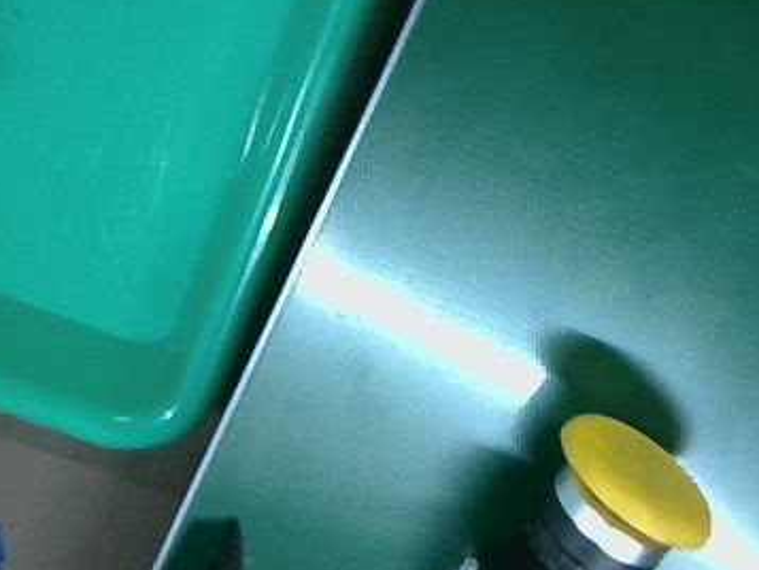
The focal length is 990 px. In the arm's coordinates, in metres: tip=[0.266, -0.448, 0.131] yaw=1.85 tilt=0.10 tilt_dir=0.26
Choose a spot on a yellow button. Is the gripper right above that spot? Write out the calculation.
Yellow button: pixel (636, 481)
Where the gripper would land: (515, 365)
Offset right in the image ~ 0.025 m
Offset up in the image ~ -0.019 m
Image right, in the arm's axes = (cos(yaw), sin(yaw)) = (cos(1.85), sin(1.85)) = (-0.276, 0.961)
Image up, in the arm's axes = (-sin(yaw), cos(yaw)) = (-0.961, -0.276)
Move = offset right * image right + offset up * image up = 0.025 * (-0.276, 0.961) + (-0.019) * (-0.961, -0.276) = (0.011, 0.029) m
Goal = tip + move = (0.266, -0.448) + (0.011, 0.029) = (0.277, -0.419) m
Distance to move = sqrt(0.011**2 + 0.029**2) = 0.031 m
Lined up (within 0.02 m)? 0.031 >= 0.02, so no
